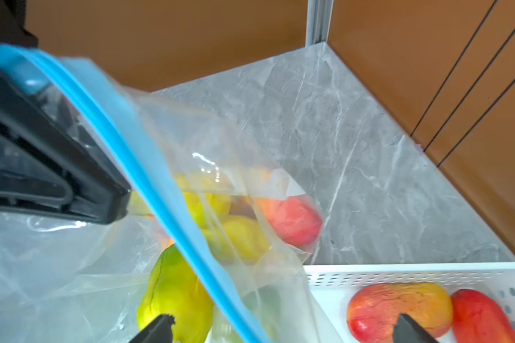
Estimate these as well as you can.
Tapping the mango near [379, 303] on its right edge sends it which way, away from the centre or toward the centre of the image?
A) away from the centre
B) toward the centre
B
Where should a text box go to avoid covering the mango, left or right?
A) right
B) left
B
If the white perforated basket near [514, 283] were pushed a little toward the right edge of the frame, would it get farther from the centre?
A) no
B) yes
B
